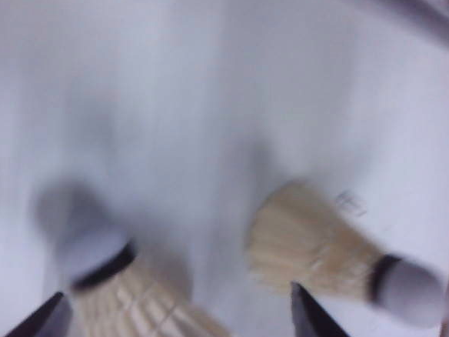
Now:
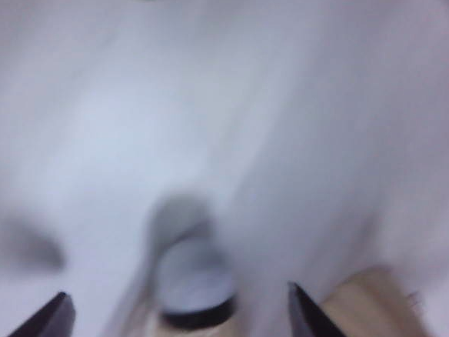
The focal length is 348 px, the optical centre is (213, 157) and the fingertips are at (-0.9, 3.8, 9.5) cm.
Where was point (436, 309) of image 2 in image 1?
[374, 199]
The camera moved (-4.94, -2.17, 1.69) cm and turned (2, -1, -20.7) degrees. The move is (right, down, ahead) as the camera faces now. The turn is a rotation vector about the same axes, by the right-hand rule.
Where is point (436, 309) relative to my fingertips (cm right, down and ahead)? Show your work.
Match in image 1: (374, 199)
Lens distortion: small
Corrected for the turn = (374, 199) rotated by (-2, 1, 20.7) degrees = (355, 268)
Shift in x = 355 - 436 = -81 px
Pixels from centre = 355 - 213 = 142 px
Depth = (focal length * move right - pixels from centre * move ahead) / shift = (348 * (-4.94) - 142 * 1.69) / (-81) = (-1719.12 - 239.98) / (-81) = -1959.1 / (-81) = 24.2 cm
Right of the camera = (x - centre x) * depth / focal length = (436 - 213) * 24.2 / 348 = 15.5 cm
Down from the camera = (y - centre y) * depth / focal length = (309 - 157) * 24.2 / 348 = 10.6 cm
From the fingertips = (right, down, depth) - fingertips = (15.5, 10.6, 24.2) - (-0.9, 3.8, 9.5) = (16.4, 6.8, 14.7) cm
Is that point where the fingertips would close? no
